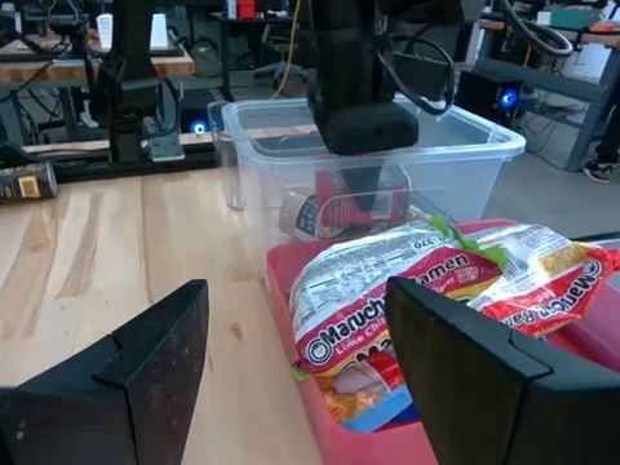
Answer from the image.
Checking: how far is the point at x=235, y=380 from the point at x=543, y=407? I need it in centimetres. The 3D distance between the point at x=235, y=380 and the point at x=543, y=407 comes to 28.9 centimeters.
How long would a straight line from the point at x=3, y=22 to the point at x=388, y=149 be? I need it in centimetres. The distance from the point at x=3, y=22 to the point at x=388, y=149 is 206.8 centimeters.
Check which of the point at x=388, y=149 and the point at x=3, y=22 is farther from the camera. Depth comparison of the point at x=388, y=149 and the point at x=3, y=22: the farther is the point at x=3, y=22.
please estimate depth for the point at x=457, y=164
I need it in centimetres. The point at x=457, y=164 sits 35.7 centimeters from the camera.
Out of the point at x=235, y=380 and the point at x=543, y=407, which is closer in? Checking the point at x=235, y=380 against the point at x=543, y=407, the one with less depth is the point at x=543, y=407.
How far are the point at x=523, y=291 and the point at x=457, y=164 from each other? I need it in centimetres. The segment joining the point at x=523, y=291 and the point at x=457, y=164 has a length of 12.0 centimeters.
